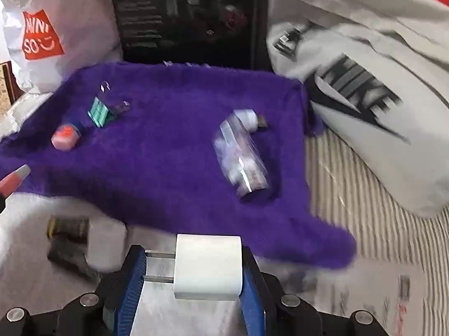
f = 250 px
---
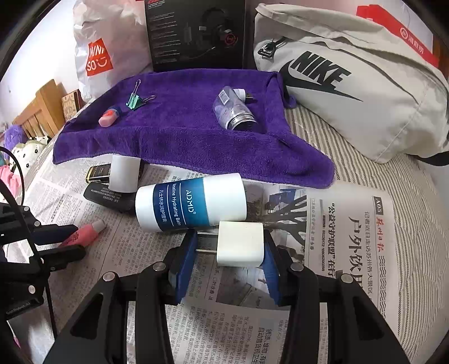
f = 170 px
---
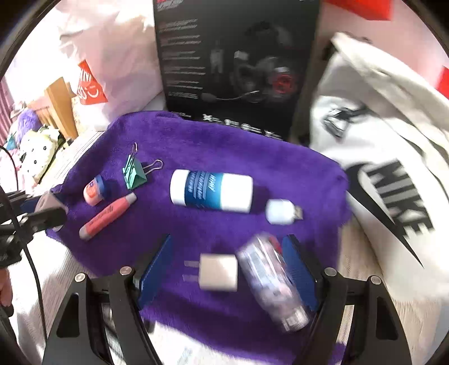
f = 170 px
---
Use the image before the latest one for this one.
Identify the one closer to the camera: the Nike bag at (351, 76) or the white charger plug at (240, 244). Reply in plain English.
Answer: The white charger plug is in front.
